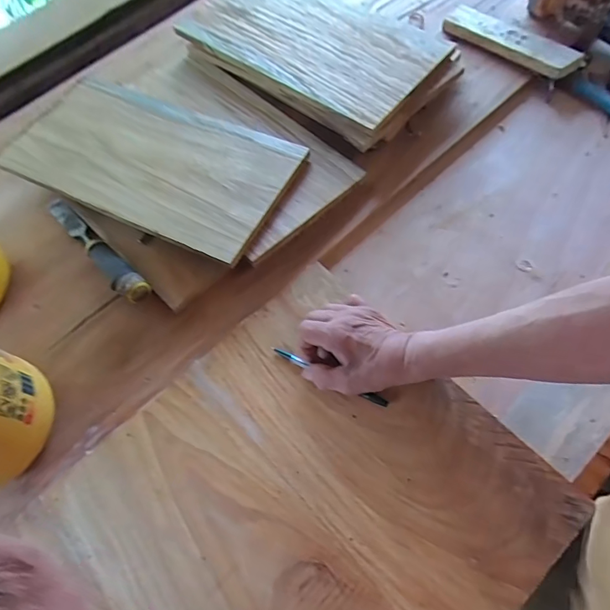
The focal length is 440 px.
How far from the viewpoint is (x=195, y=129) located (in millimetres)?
666

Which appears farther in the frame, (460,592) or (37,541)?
(37,541)

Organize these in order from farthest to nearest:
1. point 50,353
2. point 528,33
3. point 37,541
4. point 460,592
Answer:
point 528,33
point 50,353
point 37,541
point 460,592

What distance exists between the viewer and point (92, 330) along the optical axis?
568 mm

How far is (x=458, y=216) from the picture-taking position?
60.7 cm

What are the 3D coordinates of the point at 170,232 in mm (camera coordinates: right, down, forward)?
(-173, -93, 578)

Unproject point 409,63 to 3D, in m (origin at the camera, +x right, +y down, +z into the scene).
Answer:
(0.156, -0.357, 0.657)

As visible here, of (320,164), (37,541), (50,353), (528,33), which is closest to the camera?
(37,541)

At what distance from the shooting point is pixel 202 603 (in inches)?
17.11

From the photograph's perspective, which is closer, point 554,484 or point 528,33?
point 554,484

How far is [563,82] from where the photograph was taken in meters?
0.683

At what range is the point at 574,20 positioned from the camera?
2.385ft

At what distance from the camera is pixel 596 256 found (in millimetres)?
564

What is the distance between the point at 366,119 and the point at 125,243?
1.230ft

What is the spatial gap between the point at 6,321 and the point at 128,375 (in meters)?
0.199

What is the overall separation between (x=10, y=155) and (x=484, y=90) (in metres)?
0.721

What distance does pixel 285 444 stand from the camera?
19.37 inches

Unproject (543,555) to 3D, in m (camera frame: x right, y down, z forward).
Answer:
(0.232, 0.243, 0.412)

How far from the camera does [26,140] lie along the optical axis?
680mm

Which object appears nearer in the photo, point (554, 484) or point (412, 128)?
point (554, 484)

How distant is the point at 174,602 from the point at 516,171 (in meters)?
0.688

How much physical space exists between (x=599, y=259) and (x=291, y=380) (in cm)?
42.5

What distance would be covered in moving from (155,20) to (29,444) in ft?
2.561
